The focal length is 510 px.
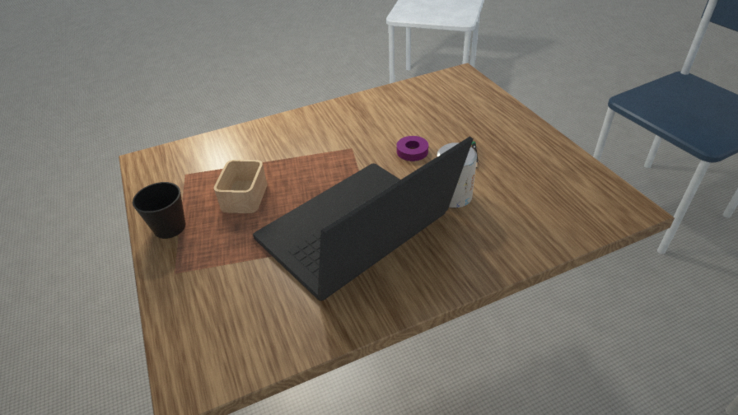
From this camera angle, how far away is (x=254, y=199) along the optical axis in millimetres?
1013

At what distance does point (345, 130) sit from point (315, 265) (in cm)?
44.0

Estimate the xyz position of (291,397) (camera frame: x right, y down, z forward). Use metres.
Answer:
(-0.236, 0.582, 1.570)

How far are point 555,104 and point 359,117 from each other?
181.1cm

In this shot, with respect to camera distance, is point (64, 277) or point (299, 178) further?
point (64, 277)

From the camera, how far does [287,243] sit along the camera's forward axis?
0.941m

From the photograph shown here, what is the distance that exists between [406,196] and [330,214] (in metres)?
0.231

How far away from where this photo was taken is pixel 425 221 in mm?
947

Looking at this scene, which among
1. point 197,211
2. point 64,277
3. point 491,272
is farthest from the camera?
point 64,277

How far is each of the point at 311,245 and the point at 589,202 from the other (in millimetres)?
546

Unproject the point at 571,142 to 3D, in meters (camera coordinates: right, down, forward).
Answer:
(0.454, -0.147, 1.151)

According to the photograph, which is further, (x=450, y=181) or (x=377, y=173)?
(x=377, y=173)

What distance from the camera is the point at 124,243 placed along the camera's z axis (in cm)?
210.2

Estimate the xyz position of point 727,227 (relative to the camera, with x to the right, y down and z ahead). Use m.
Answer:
(1.406, 0.079, 2.008)

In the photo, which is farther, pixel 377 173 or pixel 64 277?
pixel 64 277

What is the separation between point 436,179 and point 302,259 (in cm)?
27.6

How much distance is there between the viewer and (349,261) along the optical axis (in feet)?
2.692

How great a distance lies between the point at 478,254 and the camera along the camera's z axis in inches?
35.99

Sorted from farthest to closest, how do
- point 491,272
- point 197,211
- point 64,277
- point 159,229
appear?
point 64,277
point 197,211
point 159,229
point 491,272

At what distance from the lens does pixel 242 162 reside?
1064mm

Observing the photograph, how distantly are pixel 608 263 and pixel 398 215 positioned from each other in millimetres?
1375

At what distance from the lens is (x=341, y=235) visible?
2.417ft

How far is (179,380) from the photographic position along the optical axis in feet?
2.490
